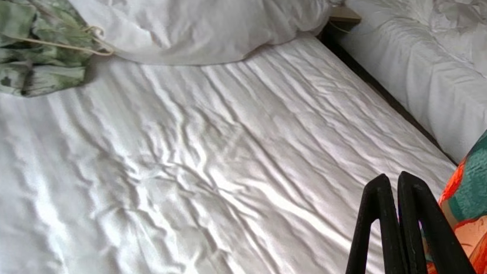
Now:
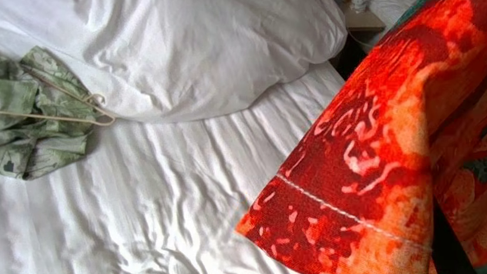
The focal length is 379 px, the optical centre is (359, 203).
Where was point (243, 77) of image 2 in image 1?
[239, 26]
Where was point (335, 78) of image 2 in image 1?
[322, 47]
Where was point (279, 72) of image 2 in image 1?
[272, 29]
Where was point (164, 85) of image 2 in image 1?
[164, 22]
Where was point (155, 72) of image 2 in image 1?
[155, 8]
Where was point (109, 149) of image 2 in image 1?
[108, 80]
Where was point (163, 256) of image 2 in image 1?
[170, 167]
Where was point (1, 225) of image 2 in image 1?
[0, 131]
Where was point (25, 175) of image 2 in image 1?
[23, 92]
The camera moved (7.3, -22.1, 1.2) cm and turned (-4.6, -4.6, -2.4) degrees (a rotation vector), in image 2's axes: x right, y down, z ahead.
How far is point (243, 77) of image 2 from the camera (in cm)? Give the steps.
In image 1: (239, 26)
Lens distortion: small
Without the rotation = (239, 26) rotated by (4.6, 4.6, 2.4) degrees = (276, -13)
Disparity in y = -13 - 77 = -90 px
Pixels from centre = -13 - 203 = -216 px
Depth = (focal length * move down - pixels from centre * move ahead) / disparity = (379 * (-22.1) - (-216) * 1.2) / (-90) = (-8375.9 - (-259.2)) / (-90) = -8116.7 / (-90) = 90.2 cm
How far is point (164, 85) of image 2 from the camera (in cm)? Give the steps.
In image 1: (164, 22)
Lens distortion: small
Without the rotation = (164, 22) rotated by (4.6, 4.6, 2.4) degrees = (202, -17)
Disparity in y = -17 - 85 = -102 px
Pixels from centre = -17 - 203 = -220 px
Depth = (focal length * move down - pixels from centre * move ahead) / disparity = (379 * (-22.1) - (-220) * 1.2) / (-102) = (-8375.9 - (-264)) / (-102) = -8111.9 / (-102) = 79.5 cm
